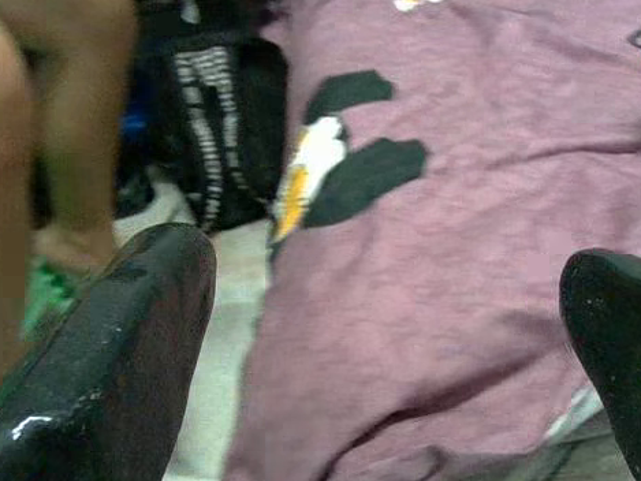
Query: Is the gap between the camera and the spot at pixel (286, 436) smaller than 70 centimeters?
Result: yes
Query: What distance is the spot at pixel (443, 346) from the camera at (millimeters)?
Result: around 241 millimeters
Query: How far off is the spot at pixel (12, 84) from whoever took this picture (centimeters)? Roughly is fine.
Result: around 45 centimeters
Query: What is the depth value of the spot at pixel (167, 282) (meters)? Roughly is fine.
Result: around 0.08 meters
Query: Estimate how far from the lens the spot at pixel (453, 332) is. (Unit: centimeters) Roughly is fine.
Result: around 24 centimeters
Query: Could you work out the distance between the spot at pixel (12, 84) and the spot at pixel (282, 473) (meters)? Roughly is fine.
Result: around 0.37 meters
